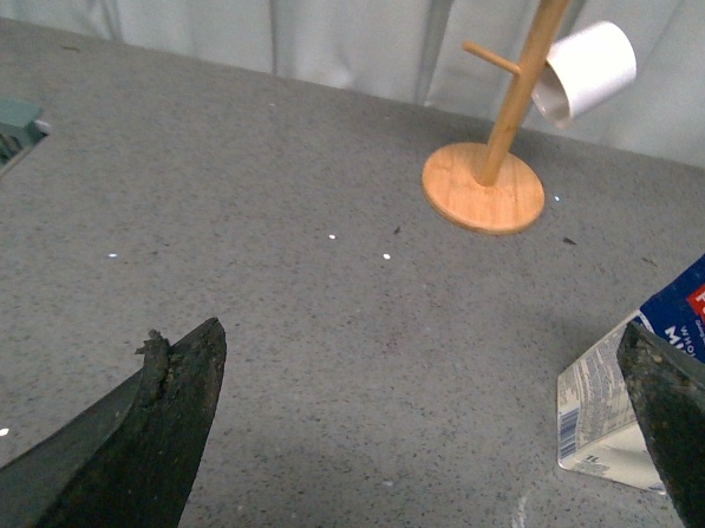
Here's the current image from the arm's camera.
1. Which side of the wooden mug tree would you tap to send it away from the middle of the picture, right or left?
Left.
2. If this image were projected onto a see-through screen, is the wooden mug tree on the left or right for viewers behind the screen?
Left.
